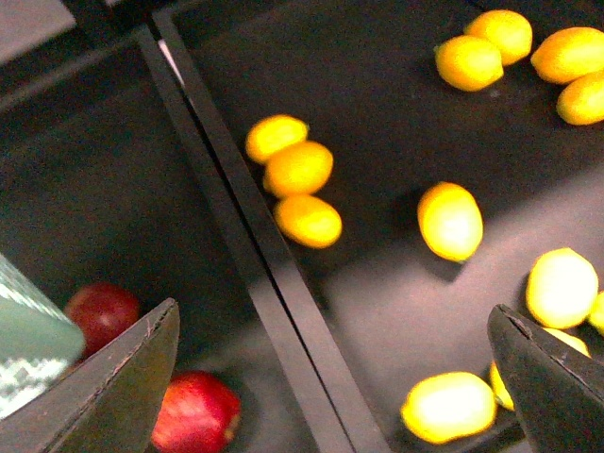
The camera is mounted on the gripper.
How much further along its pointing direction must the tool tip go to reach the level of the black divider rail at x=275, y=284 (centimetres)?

23.7 cm more.

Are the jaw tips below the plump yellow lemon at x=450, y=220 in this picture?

Yes.

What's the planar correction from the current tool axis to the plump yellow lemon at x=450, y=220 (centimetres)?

In the tool frame, pointing the fingers straight at the plump yellow lemon at x=450, y=220 calls for a shift of 14.5 cm to the right and 11.5 cm down.

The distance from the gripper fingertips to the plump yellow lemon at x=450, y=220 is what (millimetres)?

About 325 mm from the plump yellow lemon at x=450, y=220.

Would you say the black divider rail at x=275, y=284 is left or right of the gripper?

Left, I think.

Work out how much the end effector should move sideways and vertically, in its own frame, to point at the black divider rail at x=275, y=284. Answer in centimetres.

The sideways and vertical offset from the gripper's axis to the black divider rail at x=275, y=284 is 3.7 cm to the left and 17.6 cm down.

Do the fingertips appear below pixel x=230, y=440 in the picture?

No.

